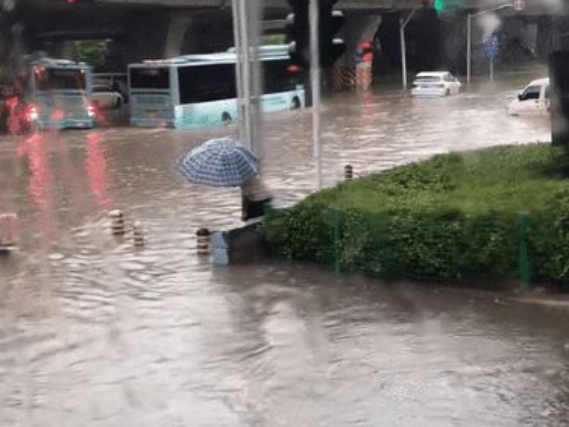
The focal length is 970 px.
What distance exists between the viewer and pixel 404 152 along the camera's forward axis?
2304 centimetres

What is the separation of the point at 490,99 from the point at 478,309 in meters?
32.9

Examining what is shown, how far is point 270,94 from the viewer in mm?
38275

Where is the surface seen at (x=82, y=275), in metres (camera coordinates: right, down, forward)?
(-2.38, 0.74, 11.31)

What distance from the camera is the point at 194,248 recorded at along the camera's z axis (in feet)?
41.2

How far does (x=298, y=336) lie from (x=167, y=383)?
1573 mm

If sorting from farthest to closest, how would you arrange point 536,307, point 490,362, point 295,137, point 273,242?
point 295,137 > point 273,242 > point 536,307 > point 490,362

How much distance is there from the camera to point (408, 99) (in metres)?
42.9

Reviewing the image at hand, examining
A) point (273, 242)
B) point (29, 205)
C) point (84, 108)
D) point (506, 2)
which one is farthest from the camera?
point (506, 2)

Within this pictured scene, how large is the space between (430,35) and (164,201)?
44166 mm

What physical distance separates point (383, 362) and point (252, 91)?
600 cm

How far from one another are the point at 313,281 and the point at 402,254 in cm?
101

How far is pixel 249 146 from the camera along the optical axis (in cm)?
1320

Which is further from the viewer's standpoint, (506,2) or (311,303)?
(506,2)

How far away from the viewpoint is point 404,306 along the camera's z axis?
9432mm

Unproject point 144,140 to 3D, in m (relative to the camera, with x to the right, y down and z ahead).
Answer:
(-4.26, -2.23, 29.39)

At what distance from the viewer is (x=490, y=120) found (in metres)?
31.3

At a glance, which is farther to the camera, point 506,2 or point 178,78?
point 506,2

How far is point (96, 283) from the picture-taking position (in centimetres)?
1090

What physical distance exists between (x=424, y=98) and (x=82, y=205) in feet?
92.5

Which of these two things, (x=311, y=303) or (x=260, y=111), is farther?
(x=260, y=111)

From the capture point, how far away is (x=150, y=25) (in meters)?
42.5

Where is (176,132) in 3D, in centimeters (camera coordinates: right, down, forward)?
(-353, -264, 3165)
